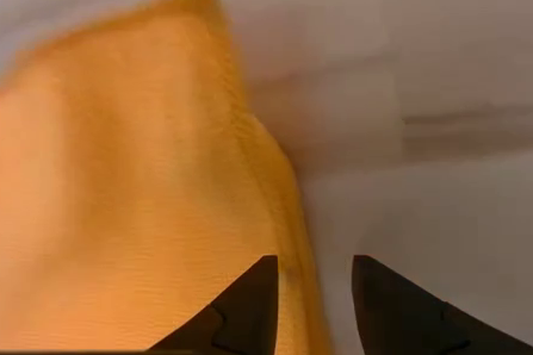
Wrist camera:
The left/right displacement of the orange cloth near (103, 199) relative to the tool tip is 0.075 m to the left.
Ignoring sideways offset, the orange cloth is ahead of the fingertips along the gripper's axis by 0.031 m.
